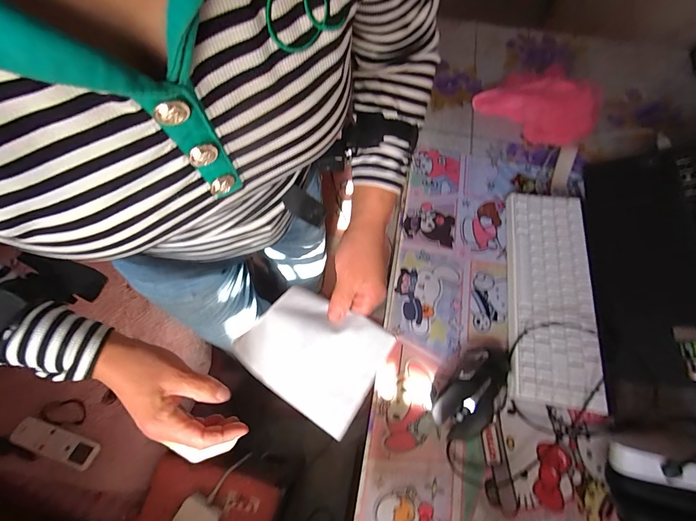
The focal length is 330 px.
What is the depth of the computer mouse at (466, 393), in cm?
41.0
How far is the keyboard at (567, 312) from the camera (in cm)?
46.9
